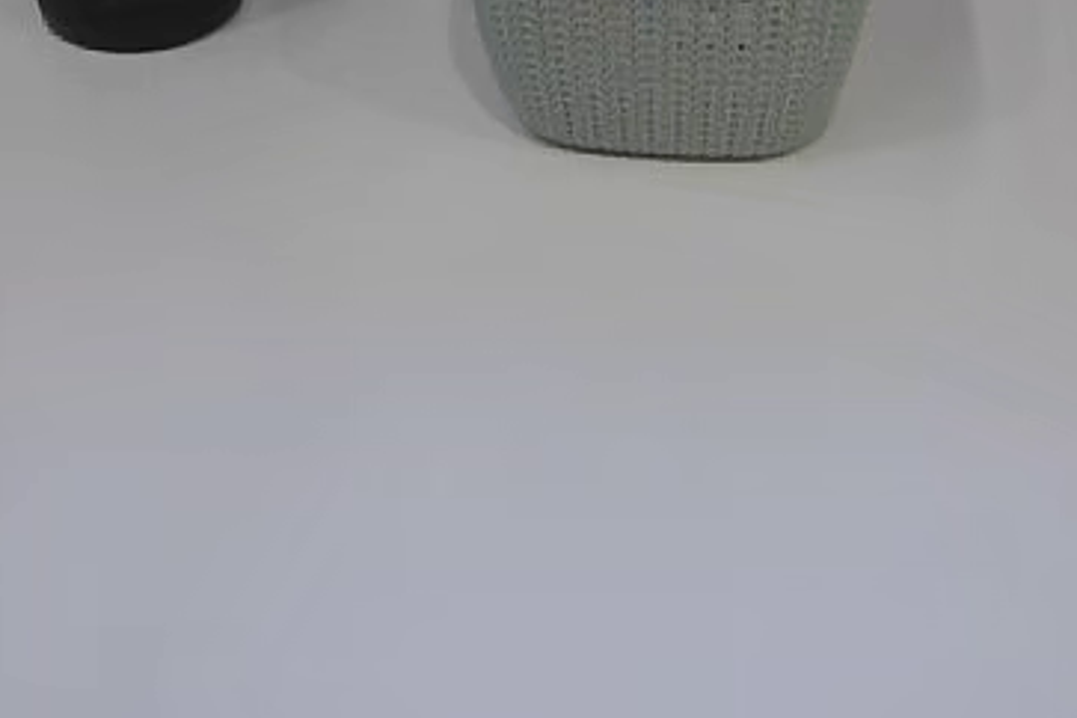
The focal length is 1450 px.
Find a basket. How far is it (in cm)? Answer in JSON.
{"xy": [636, 69], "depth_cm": 51.3}
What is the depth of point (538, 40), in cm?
51.1
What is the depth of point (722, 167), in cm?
54.8
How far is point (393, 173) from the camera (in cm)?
53.7
